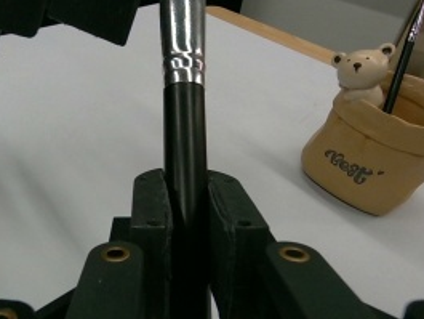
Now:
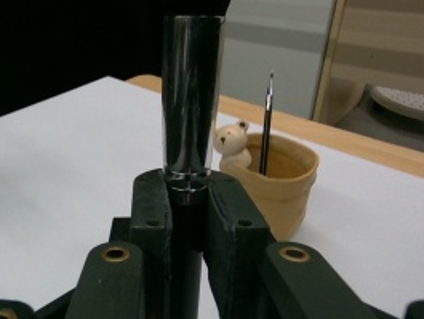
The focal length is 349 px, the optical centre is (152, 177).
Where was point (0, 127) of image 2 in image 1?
[57, 36]
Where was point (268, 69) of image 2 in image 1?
[338, 31]
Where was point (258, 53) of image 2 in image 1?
[332, 11]
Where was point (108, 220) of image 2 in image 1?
hidden
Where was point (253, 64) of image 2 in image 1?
[323, 23]
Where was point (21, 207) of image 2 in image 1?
[78, 122]
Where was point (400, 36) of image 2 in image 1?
out of view
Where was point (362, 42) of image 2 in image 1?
out of view
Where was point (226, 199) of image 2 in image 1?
on the gripper
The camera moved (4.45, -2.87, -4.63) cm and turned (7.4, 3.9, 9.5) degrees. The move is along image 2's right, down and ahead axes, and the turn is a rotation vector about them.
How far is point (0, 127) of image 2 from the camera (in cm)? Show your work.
Same point in image 1: (57, 36)
Lens distortion: small
Corrected for the turn = (57, 36) rotated by (-7.4, -3.9, -9.5) degrees = (17, 102)
Parallax in y = 102 - 127 = -25 px
Pixels from centre = 102 - 177 = -75 px
Depth = (focal length * move down - pixels from centre * move ahead) / parallax = (349 * (-2.87) - (-75) * (-4.63)) / (-25) = (-1001.63 - 347.25) / (-25) = -1348.88 / (-25) = 54.0 cm
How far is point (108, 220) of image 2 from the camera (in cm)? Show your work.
Same point in image 1: hidden, so can't triangulate
Depth by eye: about 34.8 cm
